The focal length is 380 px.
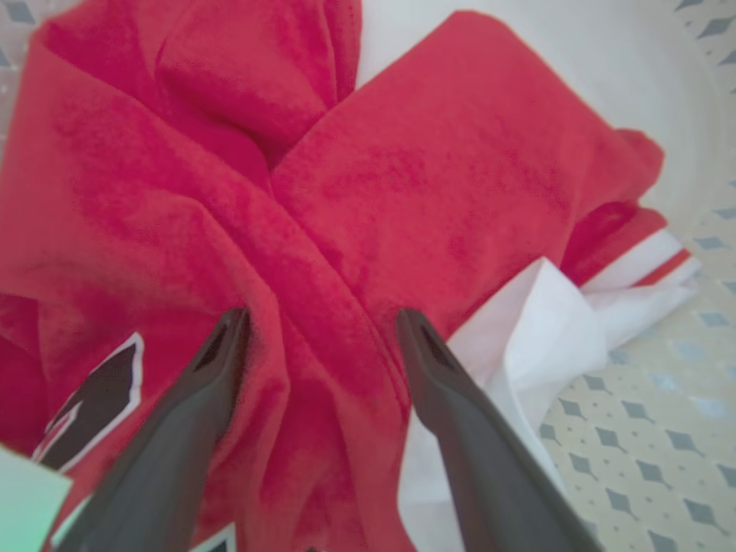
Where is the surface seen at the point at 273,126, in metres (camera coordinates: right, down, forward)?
(-0.031, -0.049, 0.122)

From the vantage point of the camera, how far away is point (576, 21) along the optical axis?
151 mm

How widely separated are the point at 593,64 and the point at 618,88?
0.014 metres

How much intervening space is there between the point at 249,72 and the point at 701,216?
16.1 centimetres

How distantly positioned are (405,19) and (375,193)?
0.297ft

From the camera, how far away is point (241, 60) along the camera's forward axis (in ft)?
0.375

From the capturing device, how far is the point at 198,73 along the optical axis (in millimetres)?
110

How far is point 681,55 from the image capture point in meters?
0.132

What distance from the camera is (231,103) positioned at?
0.382 ft

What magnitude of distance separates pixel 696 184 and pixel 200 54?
0.174m

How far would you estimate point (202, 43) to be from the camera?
11.0cm

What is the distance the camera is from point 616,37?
145 mm

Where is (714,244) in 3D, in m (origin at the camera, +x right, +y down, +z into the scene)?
(0.116, -0.011, 0.132)

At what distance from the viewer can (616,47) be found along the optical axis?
14.7cm

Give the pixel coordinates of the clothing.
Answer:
[379,169]
